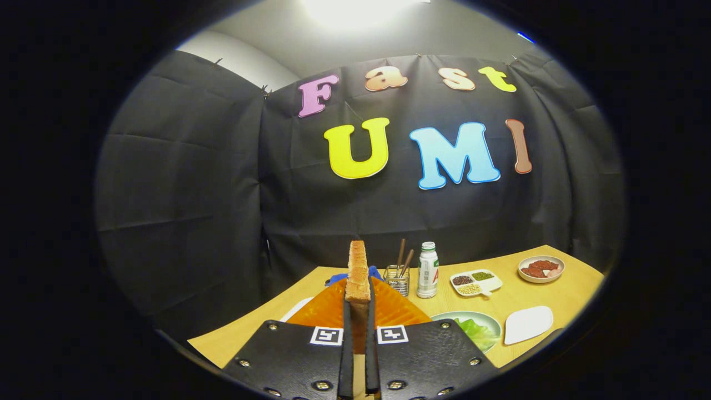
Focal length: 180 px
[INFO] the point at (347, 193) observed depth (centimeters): 82.7
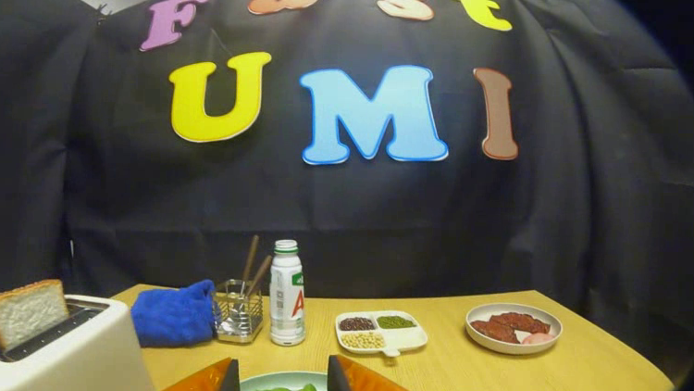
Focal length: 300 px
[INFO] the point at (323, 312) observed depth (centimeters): 62.9
